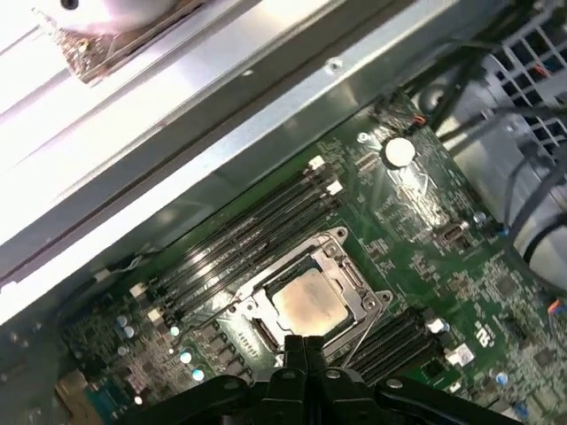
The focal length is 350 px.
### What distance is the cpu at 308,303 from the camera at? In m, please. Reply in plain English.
The cpu at 308,303 lies at roughly 0.242 m from the camera.

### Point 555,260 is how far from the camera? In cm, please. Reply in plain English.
Point 555,260 appears at a camera distance of 26.2 cm.

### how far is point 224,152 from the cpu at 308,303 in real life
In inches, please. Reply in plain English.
Taking depth into account, the cpu at 308,303 and point 224,152 are 6.5 in apart.

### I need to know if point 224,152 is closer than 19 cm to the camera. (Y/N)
Y.

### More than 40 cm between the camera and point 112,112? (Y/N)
N.

